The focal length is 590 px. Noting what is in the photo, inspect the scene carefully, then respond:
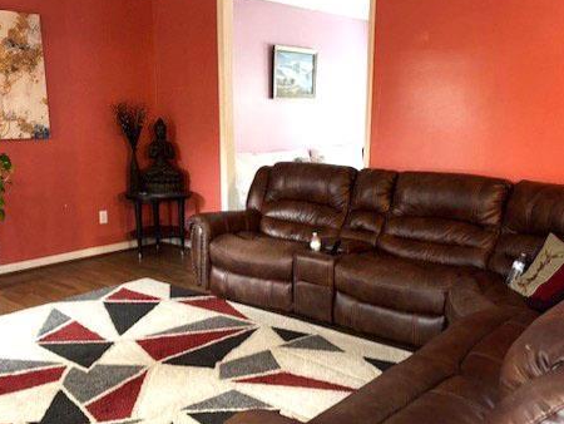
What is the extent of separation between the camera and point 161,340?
3.43 meters

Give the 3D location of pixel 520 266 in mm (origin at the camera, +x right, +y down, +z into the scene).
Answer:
(1279, 292, 3143)

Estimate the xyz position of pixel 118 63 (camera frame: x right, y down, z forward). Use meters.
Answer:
(-1.49, -1.35, 5.53)

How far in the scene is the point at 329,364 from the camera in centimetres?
313

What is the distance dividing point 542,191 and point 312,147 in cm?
388

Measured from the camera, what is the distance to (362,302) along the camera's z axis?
3454mm

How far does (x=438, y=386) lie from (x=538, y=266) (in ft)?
4.29

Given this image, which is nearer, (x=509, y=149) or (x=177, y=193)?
(x=509, y=149)

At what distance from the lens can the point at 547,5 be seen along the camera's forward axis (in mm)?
3568

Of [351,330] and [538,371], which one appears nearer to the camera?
[538,371]

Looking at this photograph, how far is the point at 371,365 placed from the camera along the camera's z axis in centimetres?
312

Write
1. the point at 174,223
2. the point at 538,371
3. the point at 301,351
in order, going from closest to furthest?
the point at 538,371 < the point at 301,351 < the point at 174,223

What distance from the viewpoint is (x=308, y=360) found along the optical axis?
317 cm

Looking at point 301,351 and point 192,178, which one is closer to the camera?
point 301,351

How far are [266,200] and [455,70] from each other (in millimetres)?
1640

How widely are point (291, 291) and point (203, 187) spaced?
2159 mm

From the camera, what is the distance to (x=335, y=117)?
7437mm

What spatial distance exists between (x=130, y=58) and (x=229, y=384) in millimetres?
3747

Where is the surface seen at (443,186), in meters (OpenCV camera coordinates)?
(1.02, -0.16, 3.76)

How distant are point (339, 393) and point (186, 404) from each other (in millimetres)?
722

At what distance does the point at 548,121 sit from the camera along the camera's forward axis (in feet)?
12.0

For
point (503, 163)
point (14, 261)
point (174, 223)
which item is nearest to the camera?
point (503, 163)

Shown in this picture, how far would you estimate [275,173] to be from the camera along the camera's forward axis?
461 centimetres
